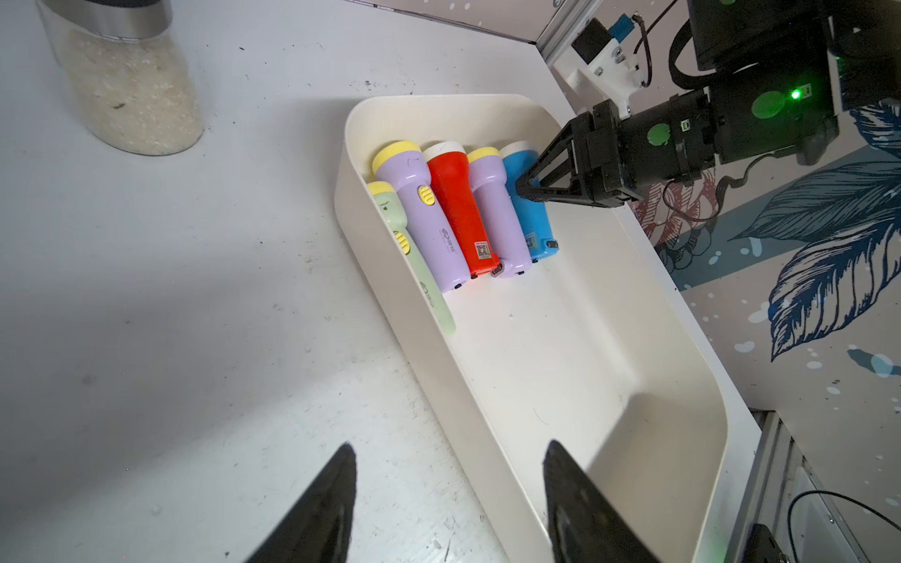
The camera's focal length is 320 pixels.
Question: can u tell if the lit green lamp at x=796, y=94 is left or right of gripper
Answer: right

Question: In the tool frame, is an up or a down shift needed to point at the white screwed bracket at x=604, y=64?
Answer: up

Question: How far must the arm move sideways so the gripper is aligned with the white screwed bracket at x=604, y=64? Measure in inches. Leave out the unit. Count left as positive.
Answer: -5

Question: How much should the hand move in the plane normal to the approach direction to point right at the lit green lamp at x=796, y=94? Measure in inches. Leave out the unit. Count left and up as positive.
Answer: (-8, 4)

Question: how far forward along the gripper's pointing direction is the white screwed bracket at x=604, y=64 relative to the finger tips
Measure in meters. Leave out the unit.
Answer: 0.26

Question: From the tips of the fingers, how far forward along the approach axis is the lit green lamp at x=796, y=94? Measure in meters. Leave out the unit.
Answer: 0.16

